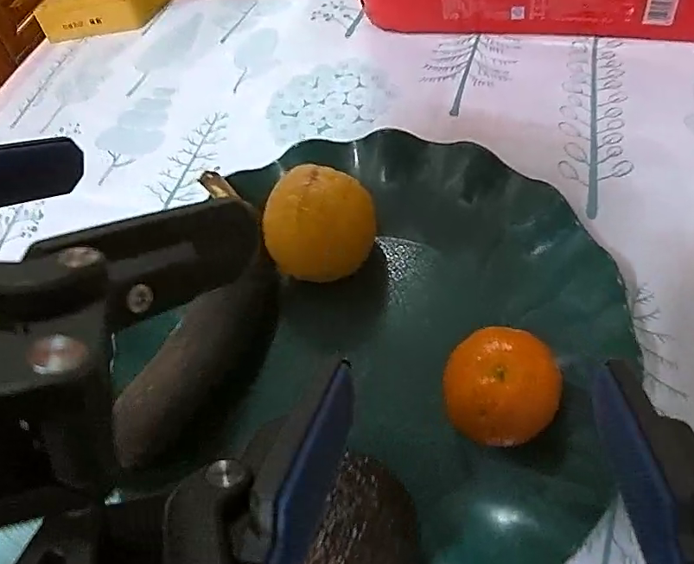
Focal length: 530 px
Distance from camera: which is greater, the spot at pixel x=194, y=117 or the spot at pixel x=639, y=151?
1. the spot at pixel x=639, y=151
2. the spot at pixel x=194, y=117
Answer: 2
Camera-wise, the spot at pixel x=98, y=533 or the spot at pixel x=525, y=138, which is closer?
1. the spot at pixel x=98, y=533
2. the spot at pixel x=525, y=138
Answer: 1
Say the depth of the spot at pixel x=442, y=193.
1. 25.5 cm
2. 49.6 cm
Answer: 1
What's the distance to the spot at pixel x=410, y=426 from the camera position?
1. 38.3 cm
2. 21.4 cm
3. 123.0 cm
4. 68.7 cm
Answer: 2
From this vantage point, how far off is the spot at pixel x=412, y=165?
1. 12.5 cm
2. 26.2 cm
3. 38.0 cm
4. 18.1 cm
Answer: 2
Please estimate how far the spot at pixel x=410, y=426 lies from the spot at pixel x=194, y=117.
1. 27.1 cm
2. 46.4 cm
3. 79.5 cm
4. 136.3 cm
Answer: 1
